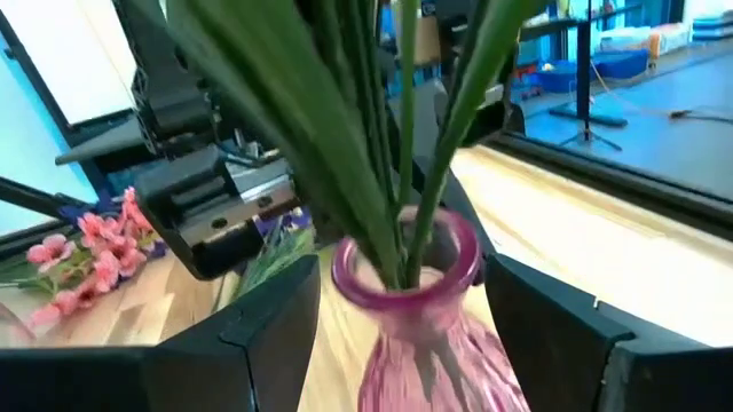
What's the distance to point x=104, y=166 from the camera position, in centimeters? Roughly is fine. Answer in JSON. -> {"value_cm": 83}
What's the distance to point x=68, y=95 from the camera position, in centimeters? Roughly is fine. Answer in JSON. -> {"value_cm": 226}
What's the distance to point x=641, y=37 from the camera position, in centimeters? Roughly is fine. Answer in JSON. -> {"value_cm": 364}
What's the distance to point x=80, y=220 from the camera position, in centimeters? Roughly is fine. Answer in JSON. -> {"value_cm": 33}
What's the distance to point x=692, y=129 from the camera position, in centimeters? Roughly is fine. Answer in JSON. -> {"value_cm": 229}
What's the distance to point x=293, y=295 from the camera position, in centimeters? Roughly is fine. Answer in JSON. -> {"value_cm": 8}
